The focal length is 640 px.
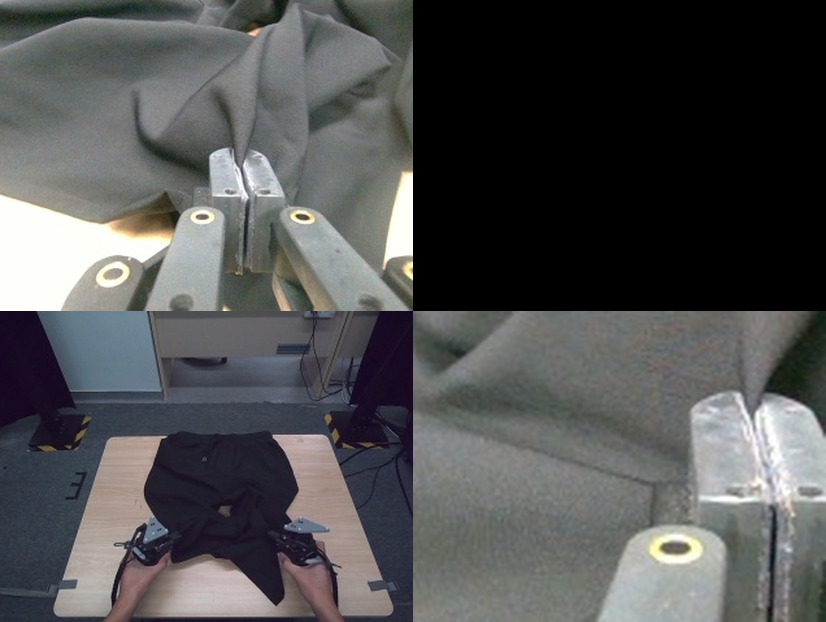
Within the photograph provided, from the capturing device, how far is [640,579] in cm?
6.7

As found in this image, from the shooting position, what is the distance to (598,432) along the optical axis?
6.41 inches

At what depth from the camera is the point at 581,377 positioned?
0.520 ft

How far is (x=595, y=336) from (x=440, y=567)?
6.8cm

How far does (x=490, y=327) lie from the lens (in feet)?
0.64

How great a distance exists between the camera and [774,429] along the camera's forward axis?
0.09 meters

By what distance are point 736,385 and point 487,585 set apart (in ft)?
0.24

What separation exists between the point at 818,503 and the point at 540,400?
0.339 ft

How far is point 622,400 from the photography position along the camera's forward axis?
154mm

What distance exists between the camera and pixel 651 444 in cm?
15.6

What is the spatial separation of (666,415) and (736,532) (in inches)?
2.90

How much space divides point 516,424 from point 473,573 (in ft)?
0.13

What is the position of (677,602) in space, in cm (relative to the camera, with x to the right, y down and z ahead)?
(0.6, 1.3, 6.3)

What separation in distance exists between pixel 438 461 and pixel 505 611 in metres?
0.05

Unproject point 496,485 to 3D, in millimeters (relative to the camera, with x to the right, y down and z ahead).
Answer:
(-31, 4, 168)

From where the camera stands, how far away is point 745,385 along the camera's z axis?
0.13 meters

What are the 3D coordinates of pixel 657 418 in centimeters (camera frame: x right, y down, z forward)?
(0.9, -1.2, 15.1)

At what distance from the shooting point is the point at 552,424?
0.549 feet
